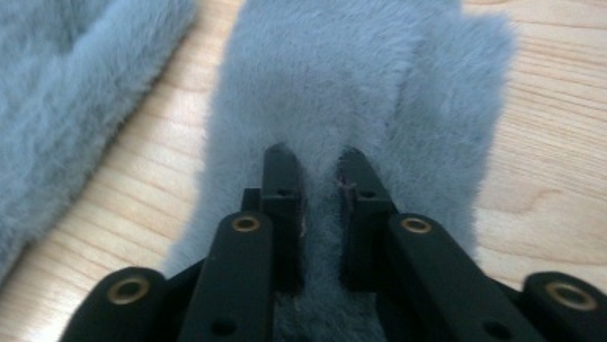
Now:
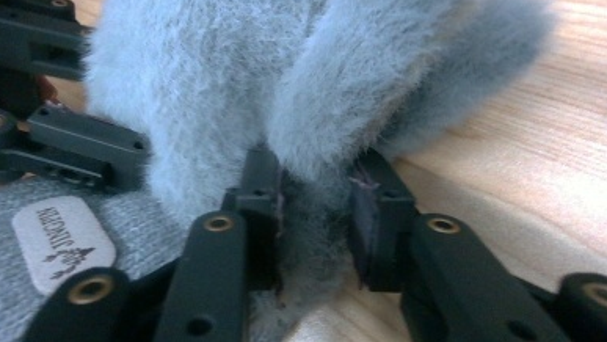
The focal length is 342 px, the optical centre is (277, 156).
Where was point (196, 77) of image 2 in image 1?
moved
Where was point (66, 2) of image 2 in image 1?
moved
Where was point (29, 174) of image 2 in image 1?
moved
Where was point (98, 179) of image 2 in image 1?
moved
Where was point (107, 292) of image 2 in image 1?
on the gripper
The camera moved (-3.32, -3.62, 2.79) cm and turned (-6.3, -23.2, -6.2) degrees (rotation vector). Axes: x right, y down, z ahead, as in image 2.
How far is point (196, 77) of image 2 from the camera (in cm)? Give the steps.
Match in image 1: it moved, so can't triangulate
Depth ≈ 10.2 cm
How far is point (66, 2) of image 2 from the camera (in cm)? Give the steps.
Match in image 1: it moved, so can't triangulate
Depth ≈ 13.4 cm
